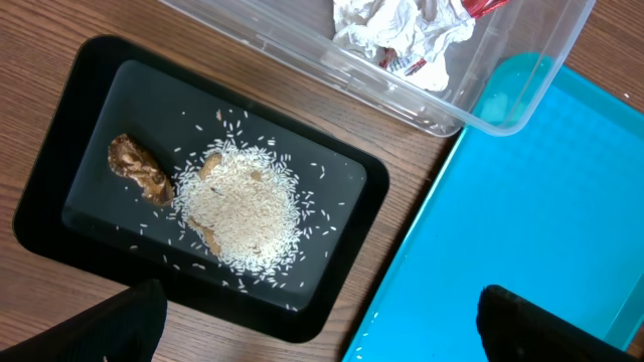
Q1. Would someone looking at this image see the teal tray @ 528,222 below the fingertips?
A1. Nope.

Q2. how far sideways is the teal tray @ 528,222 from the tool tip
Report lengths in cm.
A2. The TCP must translate sideways to align with the teal tray @ 528,222, by 22.2 centimeters right.

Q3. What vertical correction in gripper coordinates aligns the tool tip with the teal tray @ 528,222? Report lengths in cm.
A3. In the gripper's frame, the vertical correction needed to align with the teal tray @ 528,222 is 12.2 centimeters down.

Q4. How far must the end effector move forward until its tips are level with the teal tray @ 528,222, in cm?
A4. Counting only the direction the gripper points, the teal tray @ 528,222 is ahead of the jaw tips by 22.6 centimeters.

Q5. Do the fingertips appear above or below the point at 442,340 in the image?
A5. The fingertips appear above the point at 442,340 in the image.

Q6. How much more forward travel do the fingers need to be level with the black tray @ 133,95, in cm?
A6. The axial distance from the jaws to the black tray @ 133,95 is 21.9 centimeters.

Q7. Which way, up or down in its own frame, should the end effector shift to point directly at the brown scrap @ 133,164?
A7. For pointing at the brown scrap @ 133,164, the required vertical shift in the gripper frame is down.

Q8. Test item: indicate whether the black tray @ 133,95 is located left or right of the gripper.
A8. With the gripper as reference, the black tray @ 133,95 sits to the left.

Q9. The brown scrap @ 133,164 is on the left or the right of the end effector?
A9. With respect to the fingers, the brown scrap @ 133,164 is located on the left.

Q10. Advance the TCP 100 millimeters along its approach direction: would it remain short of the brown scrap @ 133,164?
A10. yep

